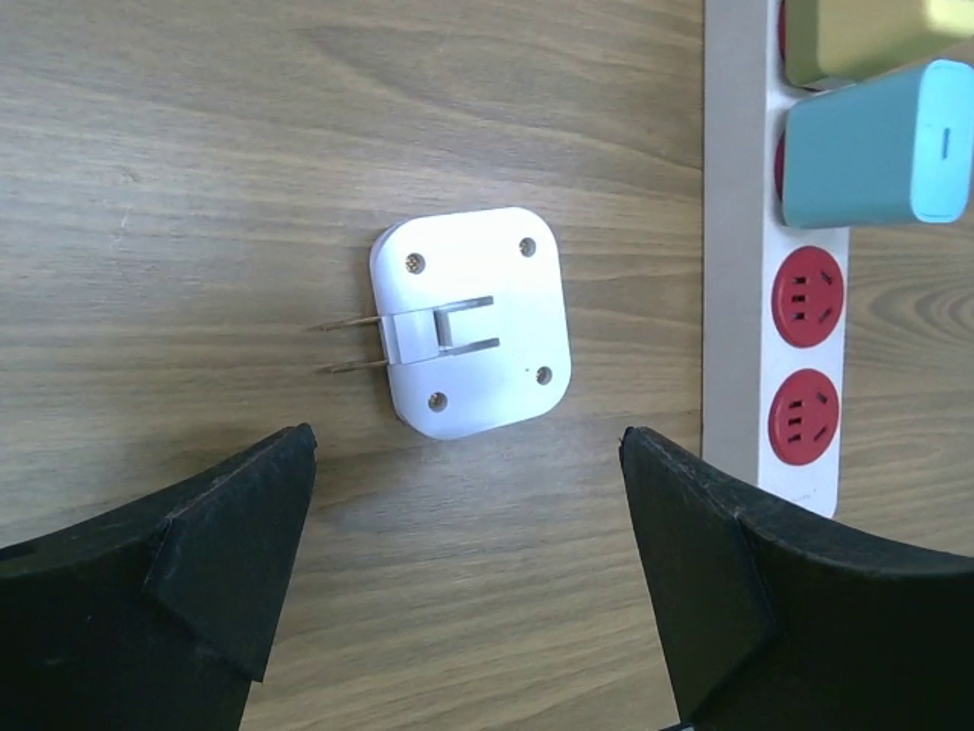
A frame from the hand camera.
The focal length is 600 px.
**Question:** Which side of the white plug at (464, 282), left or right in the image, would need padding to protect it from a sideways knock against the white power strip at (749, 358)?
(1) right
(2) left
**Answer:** (1) right

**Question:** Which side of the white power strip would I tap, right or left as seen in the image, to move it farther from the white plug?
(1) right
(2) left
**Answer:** (2) left

